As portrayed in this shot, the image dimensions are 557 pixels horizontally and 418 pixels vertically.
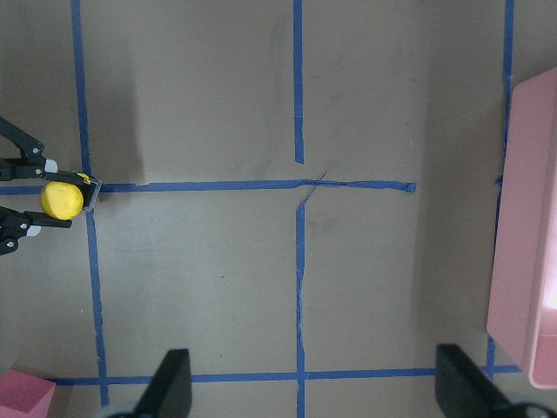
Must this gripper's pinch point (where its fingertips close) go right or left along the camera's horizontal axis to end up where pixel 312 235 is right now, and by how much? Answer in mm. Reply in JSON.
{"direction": "right", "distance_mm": 27}

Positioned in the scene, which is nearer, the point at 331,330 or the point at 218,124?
the point at 218,124

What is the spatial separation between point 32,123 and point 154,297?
9.46 inches

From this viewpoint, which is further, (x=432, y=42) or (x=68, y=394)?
(x=68, y=394)

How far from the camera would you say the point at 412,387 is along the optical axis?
50.0cm

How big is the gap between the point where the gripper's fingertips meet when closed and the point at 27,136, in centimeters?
31.0

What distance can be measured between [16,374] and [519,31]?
70.7 cm

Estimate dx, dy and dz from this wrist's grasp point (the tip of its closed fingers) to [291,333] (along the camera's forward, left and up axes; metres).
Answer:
(0.329, -0.002, -0.092)

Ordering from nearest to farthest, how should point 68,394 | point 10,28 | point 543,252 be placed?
point 543,252 → point 10,28 → point 68,394

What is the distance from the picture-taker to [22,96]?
447 mm

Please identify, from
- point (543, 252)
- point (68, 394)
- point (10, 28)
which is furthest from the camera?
point (68, 394)

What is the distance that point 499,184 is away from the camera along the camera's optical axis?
1.540ft

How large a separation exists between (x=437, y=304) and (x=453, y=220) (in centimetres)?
10.3

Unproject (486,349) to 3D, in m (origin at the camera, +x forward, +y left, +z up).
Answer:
(0.495, -0.255, -0.171)

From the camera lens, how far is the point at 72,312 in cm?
48.1

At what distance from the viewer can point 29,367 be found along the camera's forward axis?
49.0 cm

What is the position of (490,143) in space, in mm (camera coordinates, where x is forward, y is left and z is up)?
(463, -242, 77)

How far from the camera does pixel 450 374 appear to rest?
0.132m

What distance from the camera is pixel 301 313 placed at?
486mm

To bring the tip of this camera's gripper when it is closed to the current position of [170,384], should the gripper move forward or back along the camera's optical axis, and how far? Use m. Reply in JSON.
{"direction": "back", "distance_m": 0.039}

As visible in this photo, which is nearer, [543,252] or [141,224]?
[543,252]

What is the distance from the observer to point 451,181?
46.8 centimetres

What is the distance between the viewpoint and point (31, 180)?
45.9cm

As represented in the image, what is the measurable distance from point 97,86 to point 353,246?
0.343 metres

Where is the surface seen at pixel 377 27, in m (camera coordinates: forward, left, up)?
(0.444, -0.108, 0.201)

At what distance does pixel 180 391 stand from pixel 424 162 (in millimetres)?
403

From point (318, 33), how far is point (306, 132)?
0.108m
